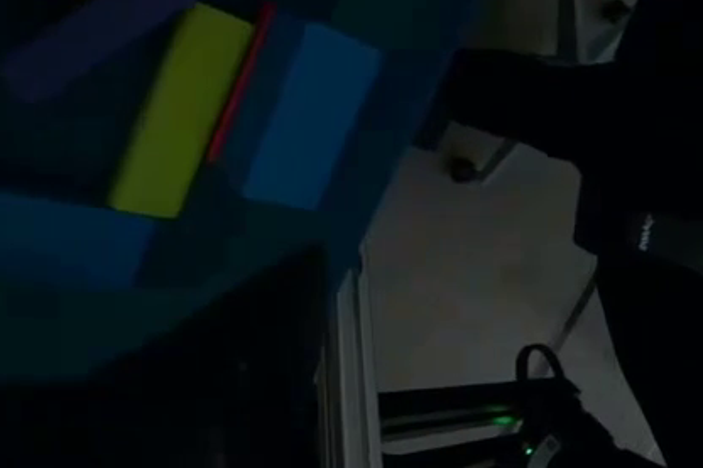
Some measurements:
[request] In a selfie-style mirrored version of this photo, is the green block at column 212, row 39 on the left side?
[reply] No
[request] If you edit the photo so the green block at column 212, row 39 and the blue block at column 27, row 239 trade places, would the green block at column 212, row 39 then be on the right or left of the blue block at column 27, row 239?
[reply] Left
[request] For the slowest grab of the blue block at column 27, row 239, should the gripper parked at the right or left edge of the picture be used?
[reply] Right
[request] Were the photo printed and hung upside down on a wall, which of the blue block at column 27, row 239 or the green block at column 212, row 39 would be seen nearer the floor?
[reply] The green block
